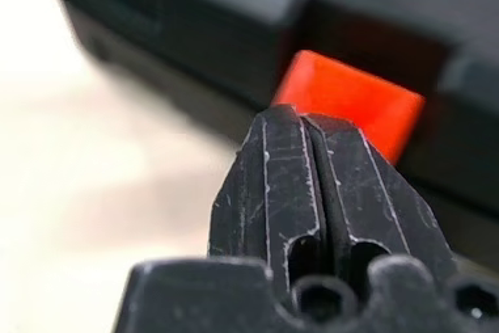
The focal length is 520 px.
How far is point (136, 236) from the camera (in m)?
0.146
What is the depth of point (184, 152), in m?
0.166
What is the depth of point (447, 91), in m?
0.120
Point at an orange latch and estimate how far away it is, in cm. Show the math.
Position in the image: (351, 100)
Edge pixels: (287, 70), (411, 132)
Span in the image = √((411 - 287)² + (132 - 70)²) = 139 px
Actual span ≈ 3.7 cm
Distance from the camera = focal length · actual span / span in the image = 520 · 3.7 / 139 = 13.8 cm
